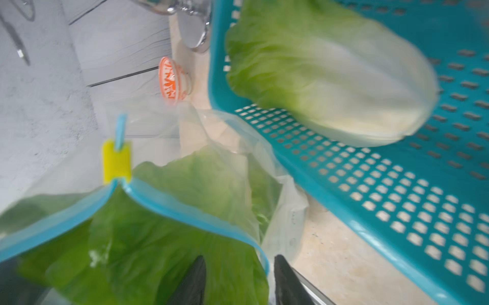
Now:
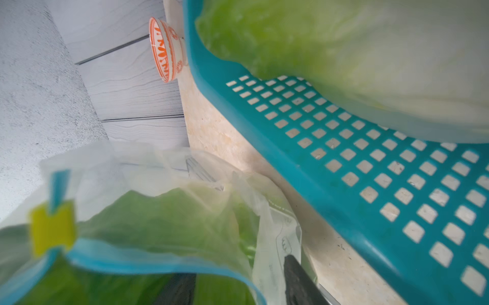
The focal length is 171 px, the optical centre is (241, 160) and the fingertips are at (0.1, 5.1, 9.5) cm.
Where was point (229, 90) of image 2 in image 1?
[236, 114]
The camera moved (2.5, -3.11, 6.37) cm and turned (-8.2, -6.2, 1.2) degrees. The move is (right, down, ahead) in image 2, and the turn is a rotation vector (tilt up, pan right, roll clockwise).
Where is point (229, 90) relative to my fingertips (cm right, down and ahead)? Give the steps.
In image 1: (236, 114)
Lens distortion: small
With the camera's turn undone = (236, 114) rotated by (8.2, 6.2, -1.2) degrees = (254, 86)
Disparity in x = 254 - 229 = 25 px
Pixels from centre = 254 - 241 = 13 px
Depth = (focal length * move right - pixels from centre * move ahead) / disparity = (171 * 2.5 - 13 * 6.37) / 25 = (427.5 - 82.81) / 25 = 344.69 / 25 = 13.8 cm
Right of the camera: about -1.0 cm
Down from the camera: about -5.3 cm
Offset = (right, down, depth) - fingertips = (-1.0, -5.3, 13.8) - (0.1, 5.1, 9.5) = (-1.1, -10.4, 4.3) cm
Between the fingers? no
